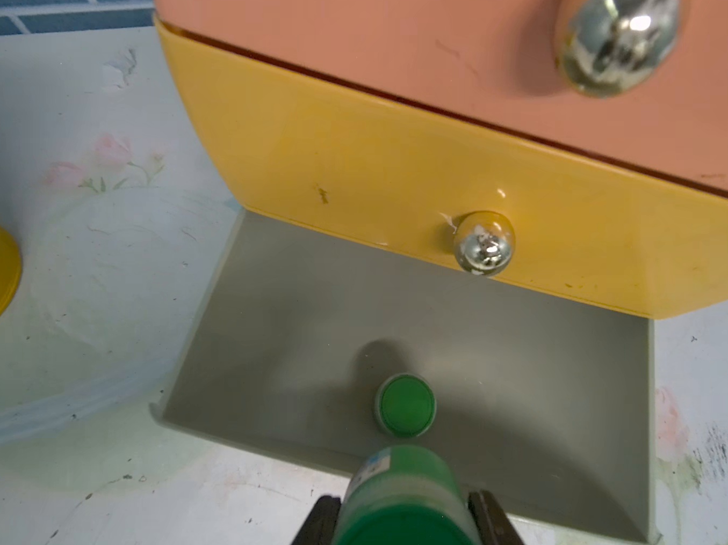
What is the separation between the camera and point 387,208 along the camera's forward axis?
0.142 m

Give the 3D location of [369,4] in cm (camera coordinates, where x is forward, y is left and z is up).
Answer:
(8.2, -0.2, 5.5)

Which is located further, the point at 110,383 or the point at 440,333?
the point at 110,383

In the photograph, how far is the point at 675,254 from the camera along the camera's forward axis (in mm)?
117

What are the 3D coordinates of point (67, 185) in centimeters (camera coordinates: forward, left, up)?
(29.4, 21.2, 5.8)

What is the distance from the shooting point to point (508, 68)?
0.274 ft

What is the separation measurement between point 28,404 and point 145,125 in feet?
0.657

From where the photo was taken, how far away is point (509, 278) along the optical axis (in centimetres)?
16.2

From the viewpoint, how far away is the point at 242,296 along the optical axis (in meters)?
0.165

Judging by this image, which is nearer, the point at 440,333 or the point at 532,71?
the point at 532,71

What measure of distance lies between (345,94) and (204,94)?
0.150 feet

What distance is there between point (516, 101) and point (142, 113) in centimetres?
32.2

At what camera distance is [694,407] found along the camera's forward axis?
24.4cm

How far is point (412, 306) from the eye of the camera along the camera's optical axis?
0.163 meters

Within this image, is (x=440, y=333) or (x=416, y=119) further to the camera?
(x=440, y=333)

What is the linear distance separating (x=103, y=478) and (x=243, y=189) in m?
0.191

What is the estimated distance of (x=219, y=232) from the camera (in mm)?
284

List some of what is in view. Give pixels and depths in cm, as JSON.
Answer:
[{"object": "grey drawer", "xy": [543, 395], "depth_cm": 15.1}]
